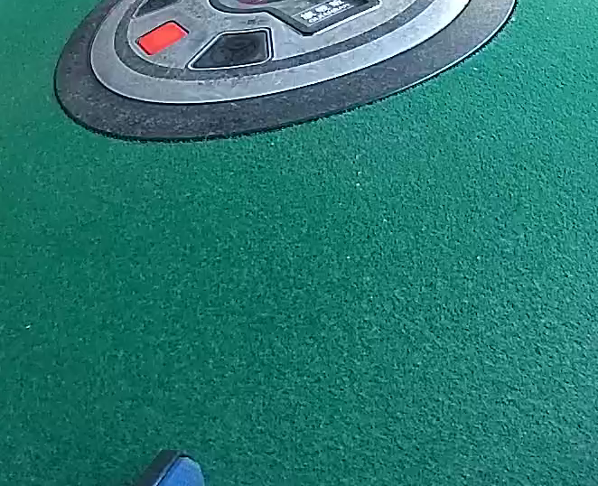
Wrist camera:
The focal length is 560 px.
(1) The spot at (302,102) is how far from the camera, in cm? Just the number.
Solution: 19.5
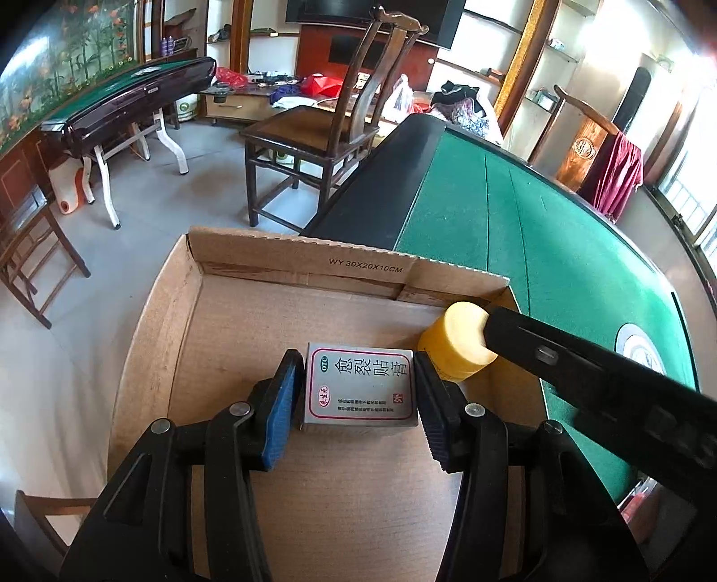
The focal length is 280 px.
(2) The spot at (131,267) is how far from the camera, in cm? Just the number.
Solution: 98.3
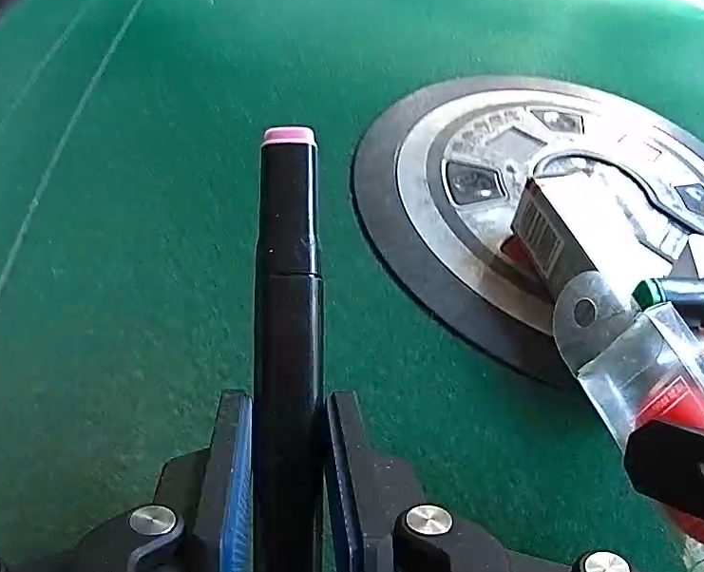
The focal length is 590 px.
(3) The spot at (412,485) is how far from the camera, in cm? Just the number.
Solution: 8.9
